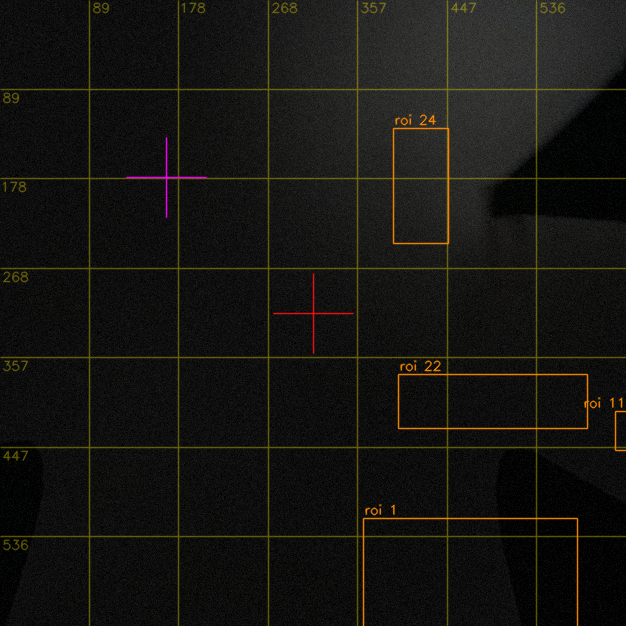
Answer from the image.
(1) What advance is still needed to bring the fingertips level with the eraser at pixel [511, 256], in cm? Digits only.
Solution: 19.6
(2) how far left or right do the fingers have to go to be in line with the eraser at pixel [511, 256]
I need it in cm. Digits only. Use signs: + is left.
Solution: -11.1
